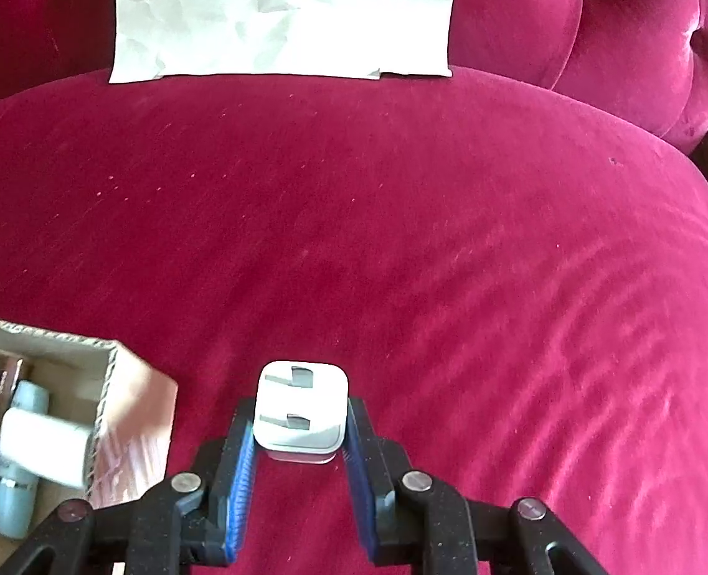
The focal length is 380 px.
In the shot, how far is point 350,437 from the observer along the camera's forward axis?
10.0cm

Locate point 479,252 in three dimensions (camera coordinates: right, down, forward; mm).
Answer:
(73, -20, 213)

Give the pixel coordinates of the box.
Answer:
(109, 377)

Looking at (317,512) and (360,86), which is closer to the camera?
(317,512)

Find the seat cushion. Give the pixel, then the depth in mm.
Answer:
[433,252], 210 mm

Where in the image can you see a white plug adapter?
[302,405]

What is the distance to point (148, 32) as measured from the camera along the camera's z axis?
252 millimetres

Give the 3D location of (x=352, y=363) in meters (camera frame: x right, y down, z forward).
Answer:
(0.000, 0.036, 0.183)

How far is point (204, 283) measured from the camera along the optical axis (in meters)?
0.192

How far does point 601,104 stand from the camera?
0.326m

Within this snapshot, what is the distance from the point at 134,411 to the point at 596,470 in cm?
23.8

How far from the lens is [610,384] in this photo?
0.625 feet

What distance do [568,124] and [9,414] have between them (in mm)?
433

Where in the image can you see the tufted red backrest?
[620, 4]

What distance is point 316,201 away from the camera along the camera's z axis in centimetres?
21.9

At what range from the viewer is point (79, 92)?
0.859 feet

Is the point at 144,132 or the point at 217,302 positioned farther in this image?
the point at 144,132

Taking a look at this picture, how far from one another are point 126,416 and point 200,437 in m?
0.052

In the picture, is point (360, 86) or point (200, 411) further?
point (360, 86)

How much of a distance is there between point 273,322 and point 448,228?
0.113 meters

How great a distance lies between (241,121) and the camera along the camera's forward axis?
0.244m
